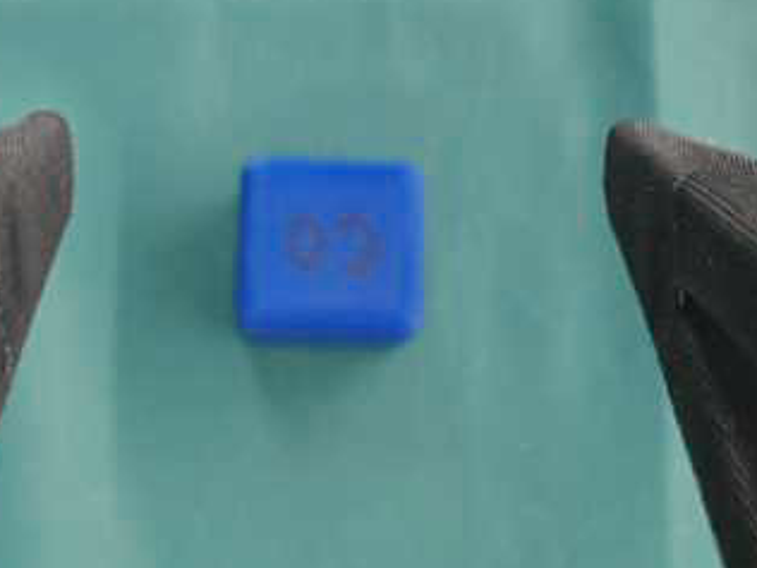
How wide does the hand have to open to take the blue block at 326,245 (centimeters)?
~3.8 centimeters.
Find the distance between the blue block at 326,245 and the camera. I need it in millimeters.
~320 millimeters.
